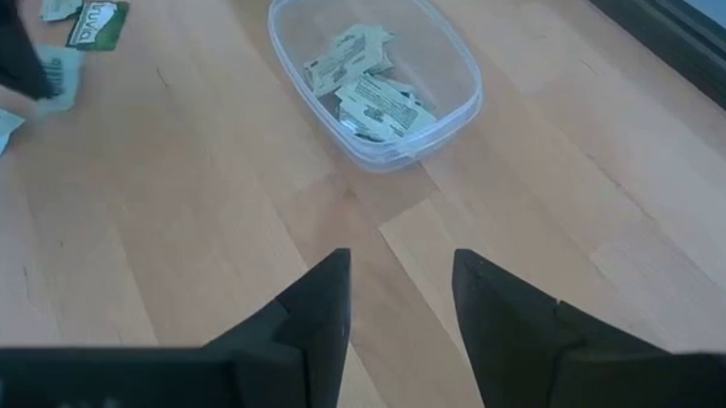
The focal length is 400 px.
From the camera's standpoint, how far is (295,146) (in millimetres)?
271

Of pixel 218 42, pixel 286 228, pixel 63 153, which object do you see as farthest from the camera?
pixel 218 42

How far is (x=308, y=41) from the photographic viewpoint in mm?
304

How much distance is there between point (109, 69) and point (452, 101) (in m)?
0.262

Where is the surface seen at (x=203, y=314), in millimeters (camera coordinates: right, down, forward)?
(-90, 63, 226)

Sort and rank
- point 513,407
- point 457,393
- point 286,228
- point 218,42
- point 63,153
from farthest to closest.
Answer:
point 218,42
point 63,153
point 286,228
point 457,393
point 513,407

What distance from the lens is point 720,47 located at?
0.875 ft

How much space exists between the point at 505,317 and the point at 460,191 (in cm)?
18.3

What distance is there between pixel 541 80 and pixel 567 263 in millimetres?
134

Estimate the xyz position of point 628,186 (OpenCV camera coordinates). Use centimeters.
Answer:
(16.4, -1.1, 24.6)

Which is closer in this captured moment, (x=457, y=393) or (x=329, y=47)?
(x=457, y=393)

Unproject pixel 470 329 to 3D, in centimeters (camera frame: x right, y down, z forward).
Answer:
(2.5, 2.9, 9.1)

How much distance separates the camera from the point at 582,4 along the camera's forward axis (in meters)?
0.312

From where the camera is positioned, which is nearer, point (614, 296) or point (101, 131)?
point (614, 296)

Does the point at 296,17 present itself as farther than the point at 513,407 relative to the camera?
Yes

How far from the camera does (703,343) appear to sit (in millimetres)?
206

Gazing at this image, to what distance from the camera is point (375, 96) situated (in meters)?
0.265

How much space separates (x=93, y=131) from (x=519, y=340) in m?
0.316

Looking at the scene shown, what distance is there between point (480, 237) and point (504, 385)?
0.169m

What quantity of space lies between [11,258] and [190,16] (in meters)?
0.218

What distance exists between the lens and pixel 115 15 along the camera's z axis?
0.331 meters

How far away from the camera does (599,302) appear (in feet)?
0.715

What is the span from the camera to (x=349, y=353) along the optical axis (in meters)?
0.214
